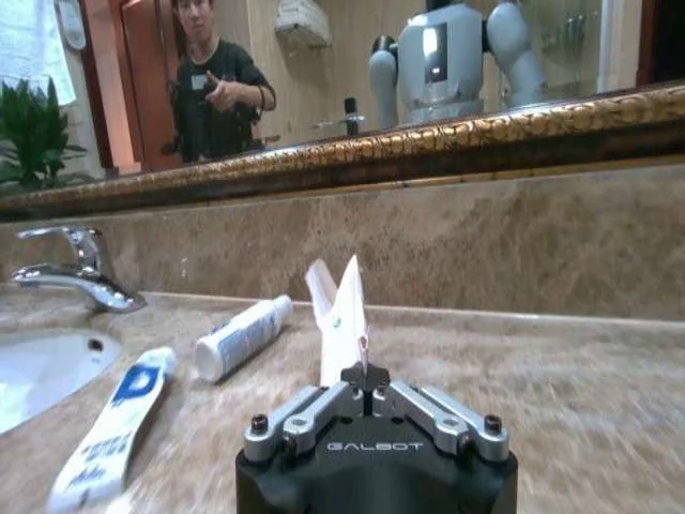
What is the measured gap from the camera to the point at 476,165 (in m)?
0.41

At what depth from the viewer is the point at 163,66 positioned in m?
2.38

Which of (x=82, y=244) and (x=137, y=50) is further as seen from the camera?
(x=137, y=50)

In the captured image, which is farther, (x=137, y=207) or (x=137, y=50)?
(x=137, y=50)

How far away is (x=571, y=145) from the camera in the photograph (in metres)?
0.37

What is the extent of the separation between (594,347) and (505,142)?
0.18 meters

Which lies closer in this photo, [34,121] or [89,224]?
[89,224]

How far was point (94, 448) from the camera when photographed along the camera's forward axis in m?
0.27

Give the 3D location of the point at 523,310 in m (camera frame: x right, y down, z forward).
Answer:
(0.215, 0.041, 0.416)

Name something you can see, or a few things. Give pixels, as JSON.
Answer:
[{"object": "thin white packet", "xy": [345, 320]}]

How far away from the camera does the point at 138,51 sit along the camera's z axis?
247.8cm

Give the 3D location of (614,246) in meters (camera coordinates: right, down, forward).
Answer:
(0.289, -0.014, 0.369)

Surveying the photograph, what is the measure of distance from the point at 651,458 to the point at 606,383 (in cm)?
7.5

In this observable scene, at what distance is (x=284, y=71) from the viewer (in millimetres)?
2532

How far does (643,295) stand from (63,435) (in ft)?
1.93

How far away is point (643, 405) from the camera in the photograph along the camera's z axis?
264 millimetres

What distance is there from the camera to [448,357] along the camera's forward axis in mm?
356

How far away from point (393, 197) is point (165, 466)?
0.33m
